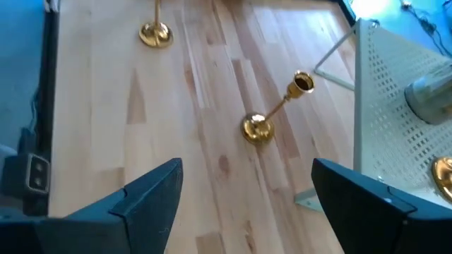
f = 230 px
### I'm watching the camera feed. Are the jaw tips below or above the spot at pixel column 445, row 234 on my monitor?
Above.

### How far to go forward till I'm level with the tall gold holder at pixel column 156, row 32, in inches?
15.4

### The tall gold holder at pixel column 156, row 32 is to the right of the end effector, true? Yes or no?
No.

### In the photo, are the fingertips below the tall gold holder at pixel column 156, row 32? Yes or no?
Yes.

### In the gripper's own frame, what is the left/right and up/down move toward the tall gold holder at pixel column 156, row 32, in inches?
6.2 to the left and 2.9 up

